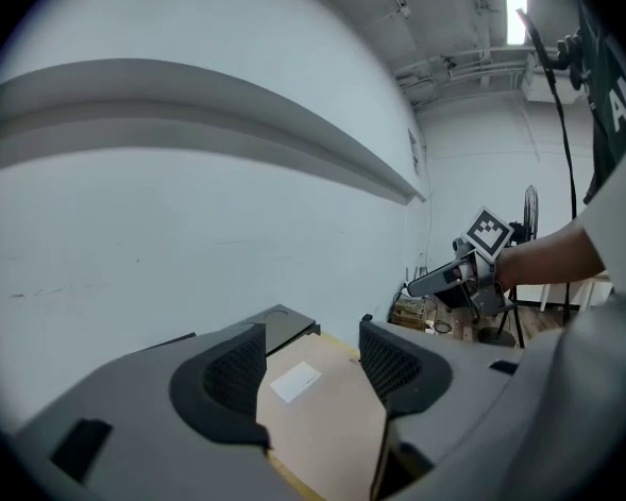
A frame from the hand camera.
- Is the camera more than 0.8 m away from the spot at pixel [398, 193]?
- yes
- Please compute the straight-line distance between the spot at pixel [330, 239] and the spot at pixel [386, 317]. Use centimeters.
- Approximately 120.2 cm.
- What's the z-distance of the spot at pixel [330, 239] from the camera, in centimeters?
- 78.3 cm, roughly.
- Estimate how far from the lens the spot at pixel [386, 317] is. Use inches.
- The depth is 58.0 in.
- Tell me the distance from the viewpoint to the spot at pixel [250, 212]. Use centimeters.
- The depth is 50.2 cm.
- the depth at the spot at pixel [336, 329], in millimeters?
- Roughly 885 mm.
